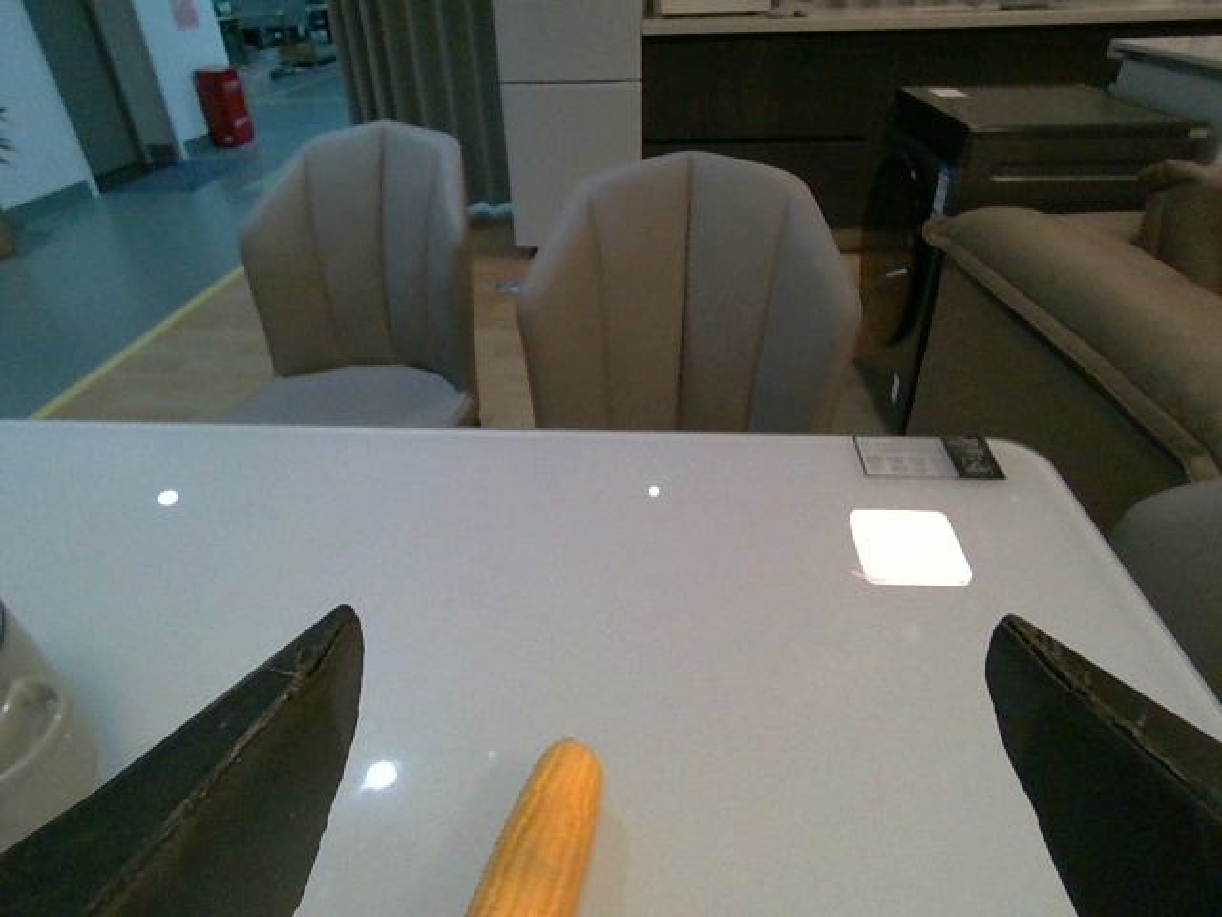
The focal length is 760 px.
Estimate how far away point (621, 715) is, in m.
0.510
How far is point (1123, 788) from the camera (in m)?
0.076
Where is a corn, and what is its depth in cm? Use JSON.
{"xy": [539, 833], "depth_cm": 37.2}
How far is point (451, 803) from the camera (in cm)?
44.6
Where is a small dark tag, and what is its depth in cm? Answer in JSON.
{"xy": [927, 457], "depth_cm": 78.5}
